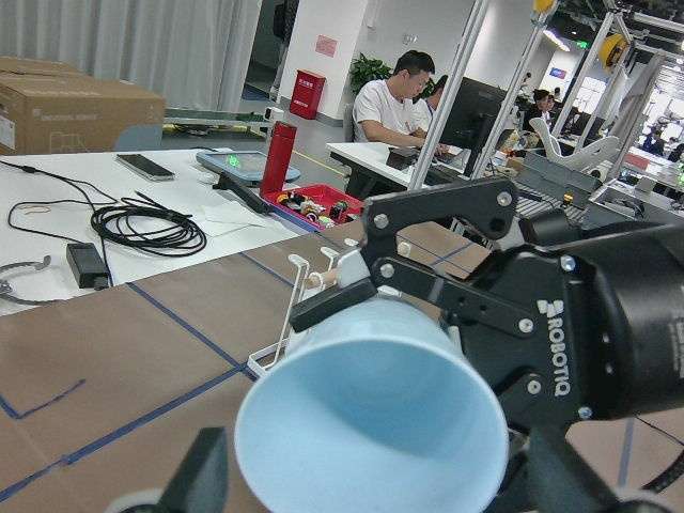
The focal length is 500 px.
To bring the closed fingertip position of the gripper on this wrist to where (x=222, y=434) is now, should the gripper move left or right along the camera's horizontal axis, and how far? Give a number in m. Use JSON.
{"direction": "left", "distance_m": 0.047}

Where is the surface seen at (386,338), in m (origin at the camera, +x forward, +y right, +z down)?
(0.127, 0.011, 0.020)

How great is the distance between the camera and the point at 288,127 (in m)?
1.362

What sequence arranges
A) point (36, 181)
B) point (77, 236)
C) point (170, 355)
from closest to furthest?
point (170, 355)
point (77, 236)
point (36, 181)

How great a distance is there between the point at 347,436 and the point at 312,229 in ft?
3.686

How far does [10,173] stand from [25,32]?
8.685 feet

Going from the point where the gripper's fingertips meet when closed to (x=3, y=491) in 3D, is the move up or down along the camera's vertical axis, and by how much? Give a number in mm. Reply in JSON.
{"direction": "down", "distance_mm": 145}

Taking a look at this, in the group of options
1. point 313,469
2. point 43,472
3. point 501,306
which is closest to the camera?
point 313,469

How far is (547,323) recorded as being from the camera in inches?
7.52

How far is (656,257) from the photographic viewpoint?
0.606 ft

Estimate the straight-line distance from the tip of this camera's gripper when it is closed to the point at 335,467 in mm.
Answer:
20

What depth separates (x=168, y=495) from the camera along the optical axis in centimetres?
11.0

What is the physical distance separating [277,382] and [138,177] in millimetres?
1277

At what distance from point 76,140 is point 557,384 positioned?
3.117 meters

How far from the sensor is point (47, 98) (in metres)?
2.537

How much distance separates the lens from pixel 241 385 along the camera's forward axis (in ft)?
2.080

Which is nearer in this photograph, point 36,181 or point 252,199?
point 36,181

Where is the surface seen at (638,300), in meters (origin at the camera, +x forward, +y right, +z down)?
(0.176, 0.105, 0.015)

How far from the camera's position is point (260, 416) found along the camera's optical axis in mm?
152

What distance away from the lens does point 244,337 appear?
2.369 ft

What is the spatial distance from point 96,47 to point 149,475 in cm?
379.9

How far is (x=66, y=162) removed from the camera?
1249mm

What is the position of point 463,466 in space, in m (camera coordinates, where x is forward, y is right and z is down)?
(0.148, 0.035, 0.062)

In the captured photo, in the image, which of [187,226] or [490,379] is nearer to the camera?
[490,379]

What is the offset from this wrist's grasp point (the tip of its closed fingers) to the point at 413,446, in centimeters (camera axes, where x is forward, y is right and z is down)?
(1.1, 1.1, 0.7)
